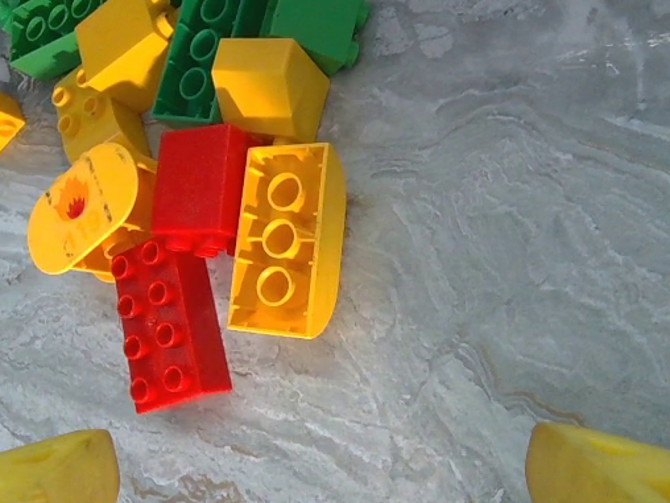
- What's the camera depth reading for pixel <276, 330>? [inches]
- ~6.5 inches
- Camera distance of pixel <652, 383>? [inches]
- ~5.6 inches
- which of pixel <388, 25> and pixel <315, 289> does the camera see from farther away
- pixel <388, 25>
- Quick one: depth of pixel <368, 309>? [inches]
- ~7.0 inches
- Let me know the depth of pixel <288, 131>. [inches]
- ~7.3 inches
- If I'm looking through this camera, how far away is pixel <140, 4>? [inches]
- ~8.1 inches
